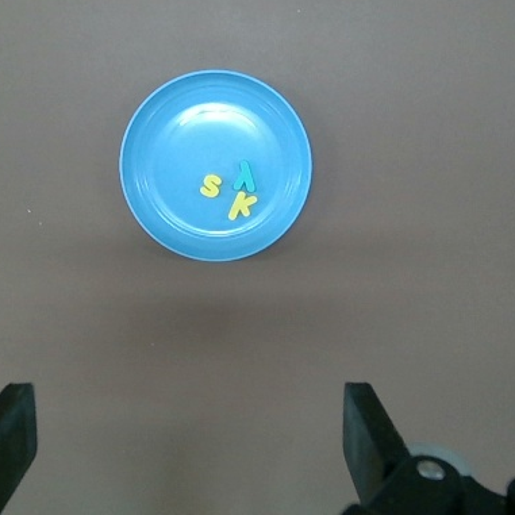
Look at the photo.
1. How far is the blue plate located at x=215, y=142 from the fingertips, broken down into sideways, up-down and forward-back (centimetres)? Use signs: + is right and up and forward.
0.0, 8.5, 39.8
